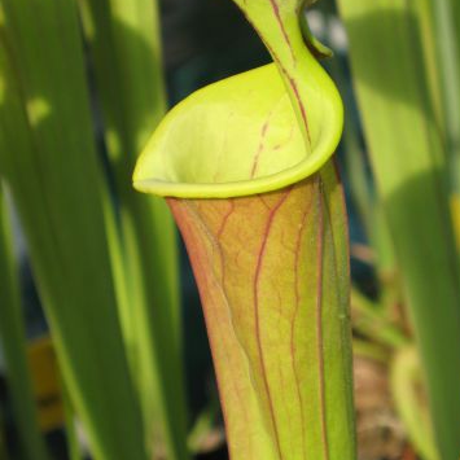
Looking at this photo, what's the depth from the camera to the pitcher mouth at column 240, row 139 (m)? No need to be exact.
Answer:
Somewhere near 0.33 m.
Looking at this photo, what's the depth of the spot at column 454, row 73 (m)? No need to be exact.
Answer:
Somewhere near 0.55 m.
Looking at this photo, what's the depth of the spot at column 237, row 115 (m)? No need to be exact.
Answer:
Somewhere near 0.33 m.
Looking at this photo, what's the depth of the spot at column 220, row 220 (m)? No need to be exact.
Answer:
Somewhere near 0.32 m.
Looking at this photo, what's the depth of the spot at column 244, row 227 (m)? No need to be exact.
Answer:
Somewhere near 0.32 m.
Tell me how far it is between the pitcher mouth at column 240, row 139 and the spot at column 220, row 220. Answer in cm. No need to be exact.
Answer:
About 2 cm apart.
